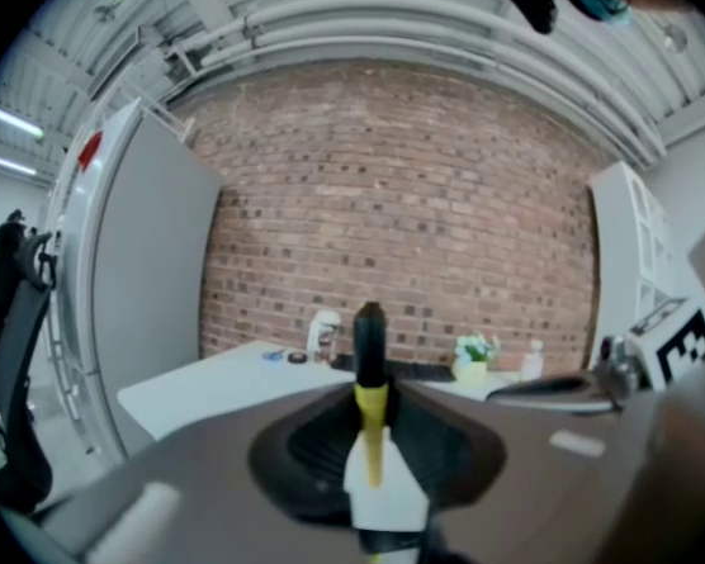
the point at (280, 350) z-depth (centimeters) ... 72.1
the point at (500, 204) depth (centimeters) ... 69.5
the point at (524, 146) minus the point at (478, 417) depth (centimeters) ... 63.4
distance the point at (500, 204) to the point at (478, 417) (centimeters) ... 98.8
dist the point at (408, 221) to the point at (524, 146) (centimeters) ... 86.7
